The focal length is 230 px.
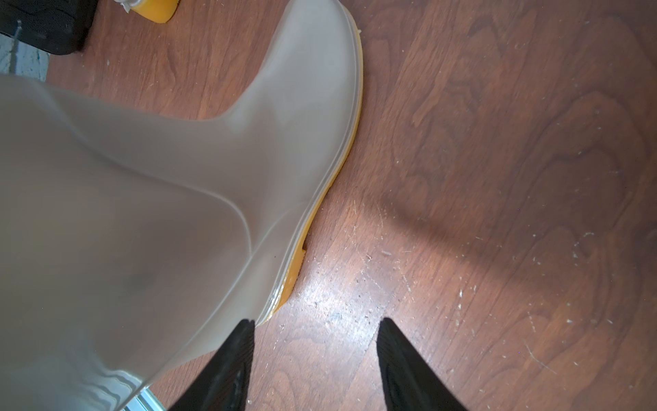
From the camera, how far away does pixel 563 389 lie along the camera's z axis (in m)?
0.138

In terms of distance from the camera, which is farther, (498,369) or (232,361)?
(498,369)

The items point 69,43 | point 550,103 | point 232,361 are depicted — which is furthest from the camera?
point 69,43

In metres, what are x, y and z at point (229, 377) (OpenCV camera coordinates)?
(-0.027, 0.050, 0.070)

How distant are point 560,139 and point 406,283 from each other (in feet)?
0.405

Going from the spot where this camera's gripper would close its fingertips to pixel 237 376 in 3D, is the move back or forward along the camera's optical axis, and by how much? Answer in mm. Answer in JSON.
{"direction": "back", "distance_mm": 18}

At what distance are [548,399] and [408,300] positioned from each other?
91 millimetres

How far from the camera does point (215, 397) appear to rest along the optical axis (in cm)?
6.1

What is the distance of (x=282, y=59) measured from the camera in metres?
0.197

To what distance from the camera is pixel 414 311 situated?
0.544ft

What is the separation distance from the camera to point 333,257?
0.187 m

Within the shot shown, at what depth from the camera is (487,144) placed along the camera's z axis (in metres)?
0.149

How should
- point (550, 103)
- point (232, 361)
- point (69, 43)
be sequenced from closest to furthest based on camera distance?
point (232, 361), point (550, 103), point (69, 43)

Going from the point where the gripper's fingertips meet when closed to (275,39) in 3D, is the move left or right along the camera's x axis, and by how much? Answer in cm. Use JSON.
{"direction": "left", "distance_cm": 3.6}

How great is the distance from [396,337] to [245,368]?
0.183 feet

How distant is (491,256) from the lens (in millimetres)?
149

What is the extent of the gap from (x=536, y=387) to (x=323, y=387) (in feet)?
0.474

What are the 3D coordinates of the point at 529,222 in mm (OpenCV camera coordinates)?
(131, 12, 142)

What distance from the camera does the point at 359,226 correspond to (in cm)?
17.9

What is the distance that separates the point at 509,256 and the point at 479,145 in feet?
0.224

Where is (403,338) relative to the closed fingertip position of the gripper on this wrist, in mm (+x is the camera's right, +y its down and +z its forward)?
(29, -7, -16)

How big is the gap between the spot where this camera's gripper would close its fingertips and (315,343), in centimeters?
11.6

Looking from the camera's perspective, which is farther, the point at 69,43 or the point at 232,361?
the point at 69,43

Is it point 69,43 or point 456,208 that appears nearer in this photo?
point 456,208

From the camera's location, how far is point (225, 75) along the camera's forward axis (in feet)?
0.734

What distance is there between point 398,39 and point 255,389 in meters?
0.303

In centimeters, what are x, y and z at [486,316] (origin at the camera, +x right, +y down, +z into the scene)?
(11.1, 7.0, 15.0)
